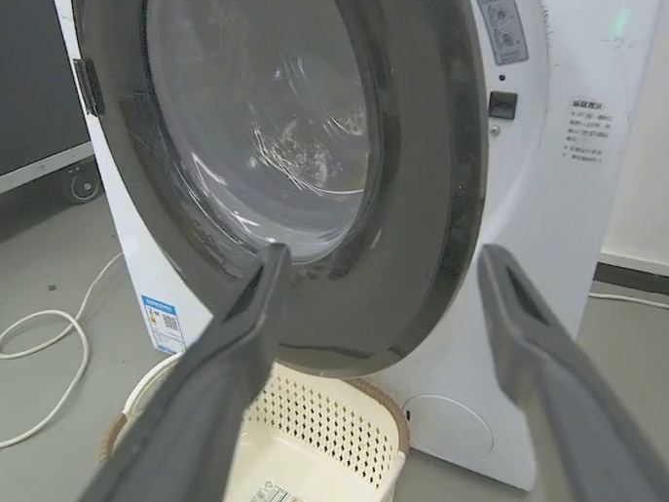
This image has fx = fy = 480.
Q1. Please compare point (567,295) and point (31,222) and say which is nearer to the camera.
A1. point (567,295)

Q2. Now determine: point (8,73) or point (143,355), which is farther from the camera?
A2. point (8,73)

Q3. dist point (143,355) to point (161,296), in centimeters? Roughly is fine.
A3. 19 cm

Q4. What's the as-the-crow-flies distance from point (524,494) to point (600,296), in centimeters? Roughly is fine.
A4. 48 cm

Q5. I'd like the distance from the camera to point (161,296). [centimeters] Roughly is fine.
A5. 74 cm

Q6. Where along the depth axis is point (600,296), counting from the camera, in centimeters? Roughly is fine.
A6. 91 cm

